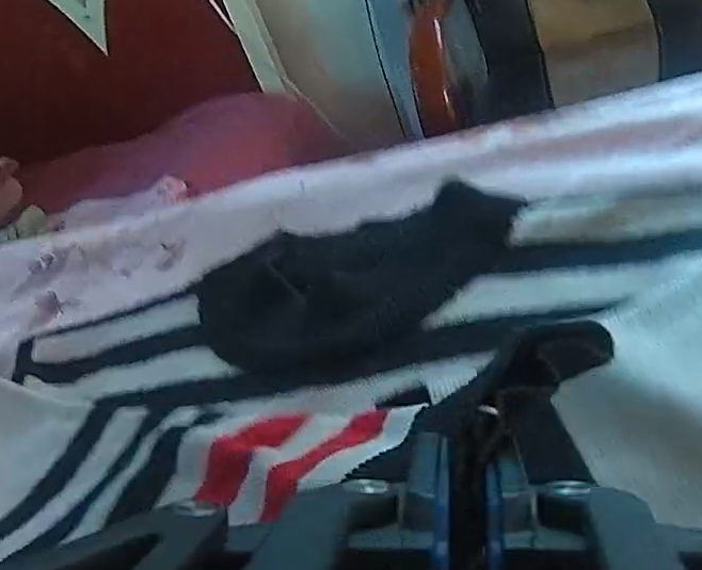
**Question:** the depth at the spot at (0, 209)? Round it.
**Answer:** About 1.7 m.

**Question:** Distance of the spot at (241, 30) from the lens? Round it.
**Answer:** About 1.6 m.

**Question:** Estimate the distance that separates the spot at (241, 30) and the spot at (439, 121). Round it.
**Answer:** About 0.7 m.

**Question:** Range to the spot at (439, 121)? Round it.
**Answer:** About 1.2 m.

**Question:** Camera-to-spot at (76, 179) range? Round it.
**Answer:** About 1.7 m.

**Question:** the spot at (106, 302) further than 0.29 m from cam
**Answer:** Yep.

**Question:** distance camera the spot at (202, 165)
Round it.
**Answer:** About 1.5 m.

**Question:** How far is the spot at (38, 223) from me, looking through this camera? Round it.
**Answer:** About 1.4 m.

